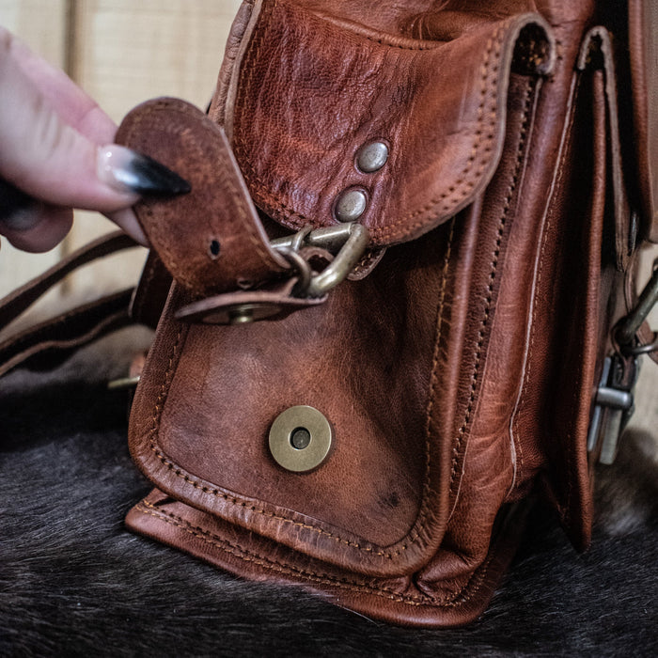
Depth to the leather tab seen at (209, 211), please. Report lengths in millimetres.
246 millimetres
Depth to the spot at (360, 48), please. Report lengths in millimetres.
279 millimetres
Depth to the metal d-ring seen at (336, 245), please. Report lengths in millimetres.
261 millimetres
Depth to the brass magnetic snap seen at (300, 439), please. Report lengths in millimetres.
273 millimetres
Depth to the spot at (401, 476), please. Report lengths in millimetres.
268 millimetres
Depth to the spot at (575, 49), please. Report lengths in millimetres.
246 millimetres
